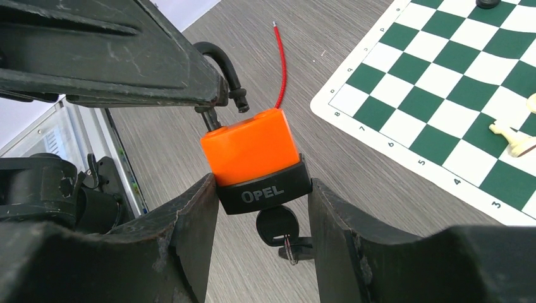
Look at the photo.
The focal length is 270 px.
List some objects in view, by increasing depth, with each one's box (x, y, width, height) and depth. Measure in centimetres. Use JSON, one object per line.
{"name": "black plastic part", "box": [0, 0, 229, 107], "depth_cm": 9.6}
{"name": "black plastic part", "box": [217, 154, 95, 61], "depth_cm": 12.8}
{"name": "black plastic part", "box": [195, 107, 27, 24], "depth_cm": 12.9}
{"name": "black plastic part", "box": [256, 205, 44, 42], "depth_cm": 13.9}
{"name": "cream chess piece", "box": [489, 121, 47, 36], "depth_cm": 26.4}
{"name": "green and white chessboard", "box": [311, 0, 225, 226], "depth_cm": 32.1}

